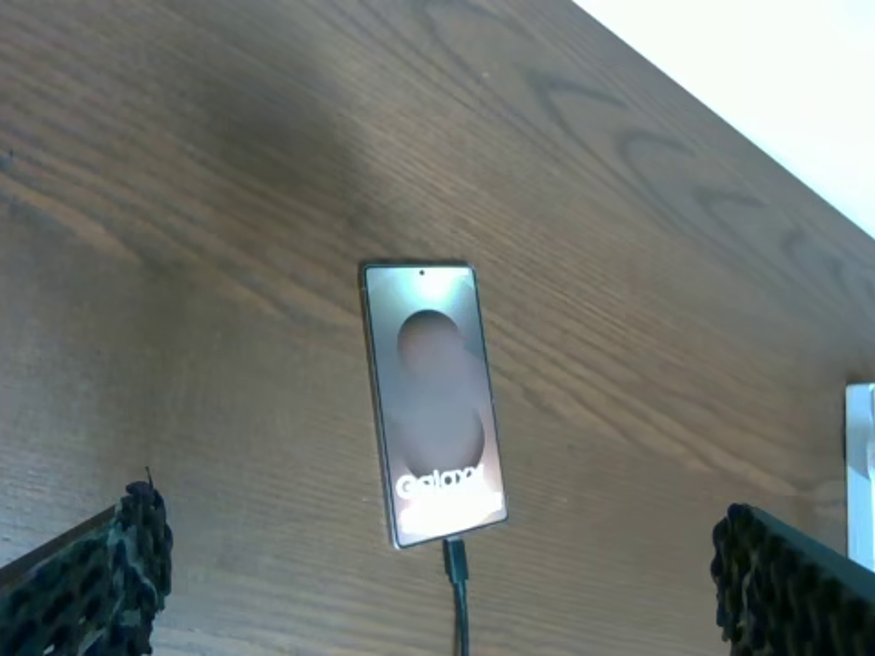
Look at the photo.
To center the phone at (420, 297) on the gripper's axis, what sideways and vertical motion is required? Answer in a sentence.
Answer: It's 1 in to the left and 3 in down.
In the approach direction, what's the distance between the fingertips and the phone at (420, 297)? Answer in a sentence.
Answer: I'd say 10 in.
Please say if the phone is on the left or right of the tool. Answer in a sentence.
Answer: That's left.
